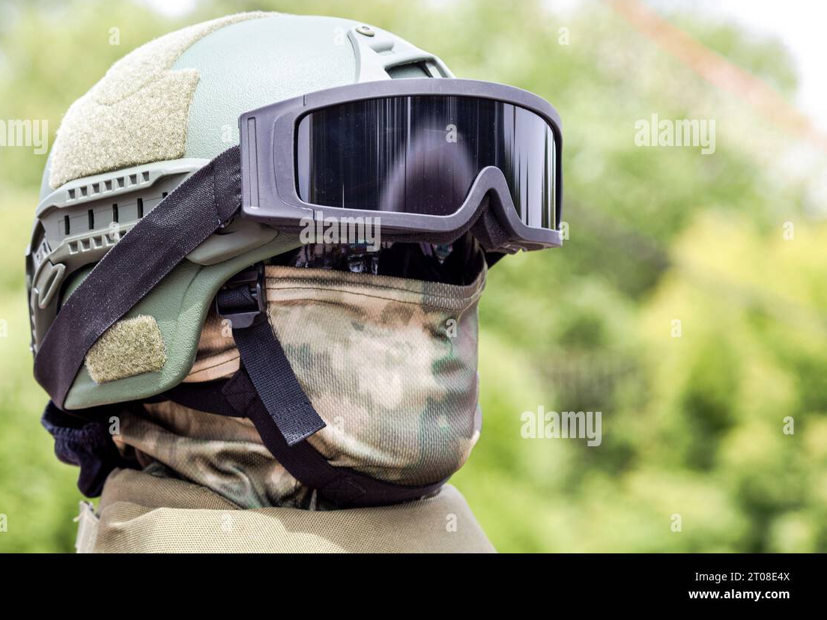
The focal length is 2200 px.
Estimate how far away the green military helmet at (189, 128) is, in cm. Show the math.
Endpoints: (395, 36), (66, 408)
Physical size ≈ 24.3 cm
Size in the image = √((395 - 66)² + (408 - 36)²) = 497 px
Depth = focal length × physical size / size in the image = 2200 × 24.3 / 497 = 107.6 cm
